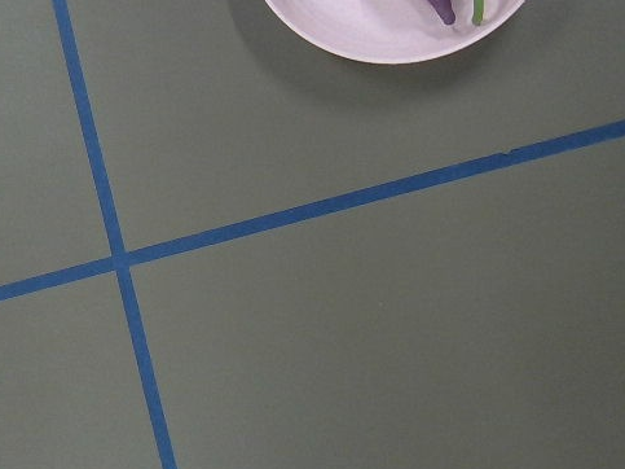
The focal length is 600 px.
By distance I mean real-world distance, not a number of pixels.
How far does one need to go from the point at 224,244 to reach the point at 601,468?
0.918 ft

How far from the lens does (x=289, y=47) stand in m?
0.405

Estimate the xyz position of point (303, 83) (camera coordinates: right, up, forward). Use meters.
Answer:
(-0.006, 0.102, 0.404)

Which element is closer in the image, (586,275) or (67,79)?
(586,275)

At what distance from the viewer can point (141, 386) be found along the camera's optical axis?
413 mm

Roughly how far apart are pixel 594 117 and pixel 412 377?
8.02 inches

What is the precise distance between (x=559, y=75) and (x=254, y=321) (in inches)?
10.07

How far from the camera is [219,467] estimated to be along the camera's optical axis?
16.06 inches

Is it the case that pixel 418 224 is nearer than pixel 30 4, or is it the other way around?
pixel 418 224

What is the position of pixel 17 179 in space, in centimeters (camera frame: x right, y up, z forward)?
(-21.1, 3.9, 42.3)

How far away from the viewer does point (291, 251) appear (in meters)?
0.404

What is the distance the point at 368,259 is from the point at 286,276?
56 mm

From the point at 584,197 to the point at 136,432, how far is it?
335 mm

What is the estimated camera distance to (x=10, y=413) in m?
0.422

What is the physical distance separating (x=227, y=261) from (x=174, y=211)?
50mm

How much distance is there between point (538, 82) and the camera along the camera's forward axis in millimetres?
390

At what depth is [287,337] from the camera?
1.325 ft

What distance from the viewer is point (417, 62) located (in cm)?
39.7

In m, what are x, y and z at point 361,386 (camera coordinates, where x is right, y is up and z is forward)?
(0.032, -0.100, 0.399)

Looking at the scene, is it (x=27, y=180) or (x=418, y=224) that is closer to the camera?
(x=418, y=224)

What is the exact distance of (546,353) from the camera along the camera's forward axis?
1.274 feet
